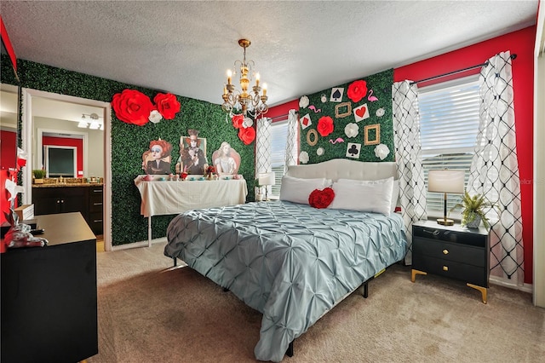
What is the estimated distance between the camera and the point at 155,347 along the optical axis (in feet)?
5.34

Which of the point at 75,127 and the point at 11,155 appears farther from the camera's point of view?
the point at 75,127

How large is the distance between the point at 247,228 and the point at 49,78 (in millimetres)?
3386

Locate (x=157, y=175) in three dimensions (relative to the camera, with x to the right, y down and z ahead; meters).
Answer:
(-1.91, -0.09, 4.17)

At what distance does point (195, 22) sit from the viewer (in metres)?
2.30

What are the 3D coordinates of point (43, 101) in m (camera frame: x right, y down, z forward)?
(-3.74, -1.30, 4.08)

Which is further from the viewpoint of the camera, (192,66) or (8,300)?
(192,66)

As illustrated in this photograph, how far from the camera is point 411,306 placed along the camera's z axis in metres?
2.13

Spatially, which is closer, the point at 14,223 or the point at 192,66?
the point at 14,223

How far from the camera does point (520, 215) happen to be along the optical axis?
2391 millimetres

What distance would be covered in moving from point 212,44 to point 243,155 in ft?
9.39

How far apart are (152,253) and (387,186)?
3.33 metres

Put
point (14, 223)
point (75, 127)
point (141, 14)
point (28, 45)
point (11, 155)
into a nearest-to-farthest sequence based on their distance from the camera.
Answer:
point (14, 223) → point (11, 155) → point (141, 14) → point (28, 45) → point (75, 127)

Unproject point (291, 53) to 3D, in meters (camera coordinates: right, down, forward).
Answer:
(0.22, -1.48, 2.88)

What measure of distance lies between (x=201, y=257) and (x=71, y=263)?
1.10 metres

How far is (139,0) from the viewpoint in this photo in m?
2.01

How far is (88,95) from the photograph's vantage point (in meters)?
3.54

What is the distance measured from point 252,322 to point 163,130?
11.5ft

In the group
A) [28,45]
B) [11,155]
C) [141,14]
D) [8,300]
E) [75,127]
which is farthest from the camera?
[75,127]

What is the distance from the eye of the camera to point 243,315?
6.54 feet

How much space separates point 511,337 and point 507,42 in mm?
2674

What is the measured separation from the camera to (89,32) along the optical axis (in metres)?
2.45

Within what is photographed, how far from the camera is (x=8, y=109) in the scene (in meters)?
1.73
